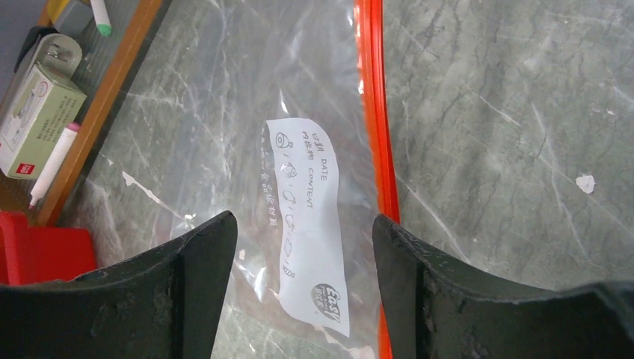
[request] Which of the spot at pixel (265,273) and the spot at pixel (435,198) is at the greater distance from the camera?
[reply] The spot at pixel (265,273).
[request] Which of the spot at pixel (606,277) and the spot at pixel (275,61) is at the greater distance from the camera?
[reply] The spot at pixel (275,61).
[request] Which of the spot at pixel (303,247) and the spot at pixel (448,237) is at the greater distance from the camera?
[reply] The spot at pixel (303,247).
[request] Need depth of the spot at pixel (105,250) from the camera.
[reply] 33.9 cm.
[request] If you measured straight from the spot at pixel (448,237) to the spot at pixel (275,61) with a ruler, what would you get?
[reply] 20.0 cm.
